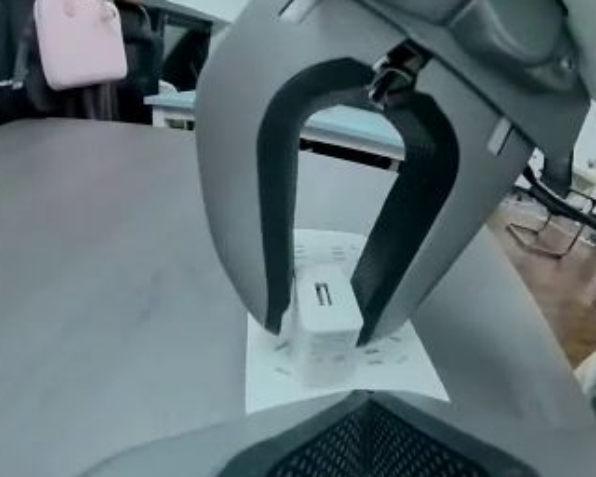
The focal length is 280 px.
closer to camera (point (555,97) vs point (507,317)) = point (555,97)
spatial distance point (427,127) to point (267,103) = 0.058 m
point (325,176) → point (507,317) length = 0.283 m
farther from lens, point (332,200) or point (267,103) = point (332,200)
